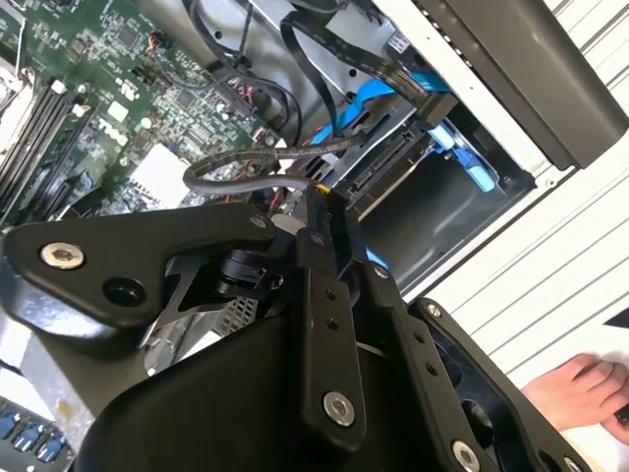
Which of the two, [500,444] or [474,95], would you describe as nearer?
[500,444]

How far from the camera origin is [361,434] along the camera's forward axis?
64mm

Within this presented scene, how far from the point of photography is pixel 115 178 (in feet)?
1.123

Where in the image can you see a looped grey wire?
[246, 184]

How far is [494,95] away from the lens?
16.8cm

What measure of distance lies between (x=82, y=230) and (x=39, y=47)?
1.024 feet

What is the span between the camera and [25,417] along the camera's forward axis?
318mm

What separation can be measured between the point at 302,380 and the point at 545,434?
59 millimetres

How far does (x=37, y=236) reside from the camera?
0.072 m

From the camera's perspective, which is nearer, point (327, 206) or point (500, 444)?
point (500, 444)

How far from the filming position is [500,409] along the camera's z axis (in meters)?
0.091

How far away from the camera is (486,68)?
0.163 metres

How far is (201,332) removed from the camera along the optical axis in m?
0.244

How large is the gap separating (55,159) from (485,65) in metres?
0.333

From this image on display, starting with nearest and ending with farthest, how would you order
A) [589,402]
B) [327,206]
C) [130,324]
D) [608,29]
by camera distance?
[130,324] → [327,206] → [608,29] → [589,402]

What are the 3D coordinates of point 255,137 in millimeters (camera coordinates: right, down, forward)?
(-48, -80, 323)

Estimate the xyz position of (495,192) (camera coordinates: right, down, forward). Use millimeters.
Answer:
(99, -23, 210)

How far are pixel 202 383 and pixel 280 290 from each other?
42 mm
